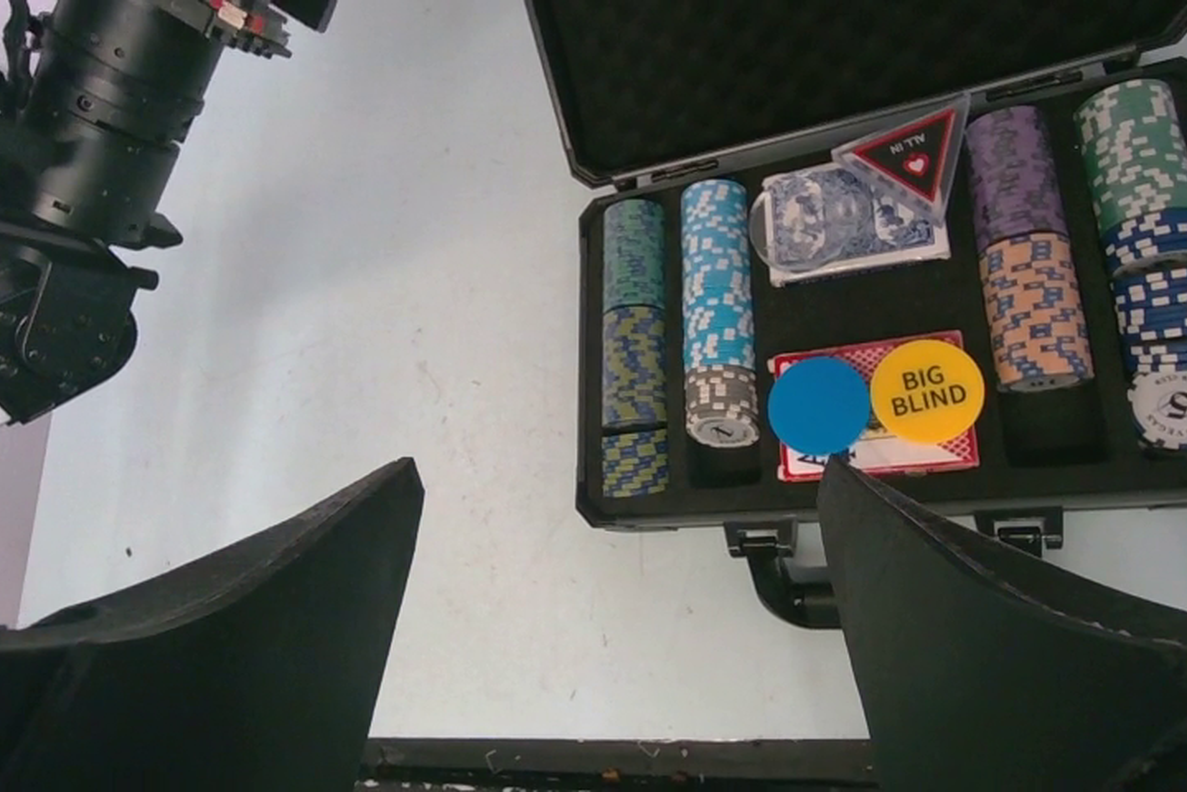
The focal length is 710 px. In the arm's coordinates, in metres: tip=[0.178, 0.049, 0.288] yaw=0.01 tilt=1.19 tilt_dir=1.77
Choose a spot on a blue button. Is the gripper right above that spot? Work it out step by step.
Blue button: pixel (820, 396)
Spot straight below the gripper: (834, 543)
Offset right in the picture ≈ 0.009 m
Offset up in the picture ≈ 0.068 m
Picture right, in the arm's axes = (cos(yaw), sin(yaw)) = (cos(0.01), sin(0.01)) = (1.000, 0.010)
Picture up, in the arm's axes = (-sin(yaw), cos(yaw)) = (-0.010, 1.000)
Move = offset right × picture right + offset up × picture up = 0.009 × (1.000, 0.010) + 0.068 × (-0.010, 1.000) = (0.008, 0.068) m
Target = tip + move = (0.178, 0.049) + (0.008, 0.068) = (0.186, 0.117) m
Length of the move = √(0.008² + 0.068²) = 0.068 m
Lined up (within 0.02 m)? 0.068 ≥ 0.02, so no
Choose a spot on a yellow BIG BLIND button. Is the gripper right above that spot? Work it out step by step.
Yellow BIG BLIND button: pixel (925, 380)
Spot straight below the gripper: (834, 543)
Offset right in the picture ≈ 0.058 m
Offset up in the picture ≈ 0.070 m
Picture right, in the arm's axes = (cos(yaw), sin(yaw)) = (cos(0.01), sin(0.01)) = (1.000, 0.010)
Picture up, in the arm's axes = (-sin(yaw), cos(yaw)) = (-0.010, 1.000)
Move = offset right × picture right + offset up × picture up = 0.058 × (1.000, 0.010) + 0.070 × (-0.010, 1.000) = (0.057, 0.071) m
Target = tip + move = (0.178, 0.049) + (0.057, 0.071) = (0.235, 0.120) m
Length of the move = √(0.057² + 0.071²) = 0.091 m
Lined up (within 0.02 m)? 0.091 ≥ 0.02, so no
